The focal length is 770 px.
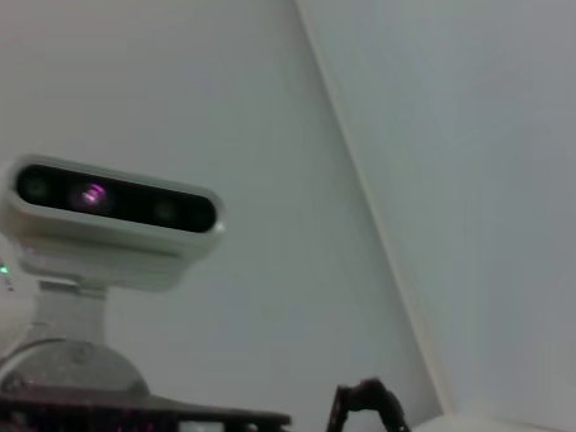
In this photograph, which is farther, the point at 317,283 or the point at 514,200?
the point at 317,283

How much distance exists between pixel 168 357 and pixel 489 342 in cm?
31.0

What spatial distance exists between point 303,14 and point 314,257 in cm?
25.5

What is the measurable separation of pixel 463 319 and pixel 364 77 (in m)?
0.263

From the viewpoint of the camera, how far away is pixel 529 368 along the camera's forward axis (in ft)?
2.267

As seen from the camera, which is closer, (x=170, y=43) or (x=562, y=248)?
(x=562, y=248)

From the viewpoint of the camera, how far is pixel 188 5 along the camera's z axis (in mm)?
764

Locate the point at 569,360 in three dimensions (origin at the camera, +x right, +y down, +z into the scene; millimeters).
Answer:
(234, 120, 636)

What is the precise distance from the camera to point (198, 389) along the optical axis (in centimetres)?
75.0

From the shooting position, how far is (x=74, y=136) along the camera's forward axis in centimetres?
72.4

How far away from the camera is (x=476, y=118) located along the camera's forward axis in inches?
25.35

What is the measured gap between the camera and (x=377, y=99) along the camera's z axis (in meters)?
0.769

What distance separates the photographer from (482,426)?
2.478 ft

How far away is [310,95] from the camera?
80.4cm

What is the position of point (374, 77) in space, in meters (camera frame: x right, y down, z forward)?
(0.085, -0.136, 0.760)

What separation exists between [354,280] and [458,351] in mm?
131

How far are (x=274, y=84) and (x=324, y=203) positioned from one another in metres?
0.133

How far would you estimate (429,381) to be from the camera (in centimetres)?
83.3

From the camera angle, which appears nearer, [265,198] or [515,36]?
[515,36]

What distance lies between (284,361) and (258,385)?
1.43 inches

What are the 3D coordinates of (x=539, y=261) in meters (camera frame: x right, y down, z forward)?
(0.206, 0.038, 0.629)
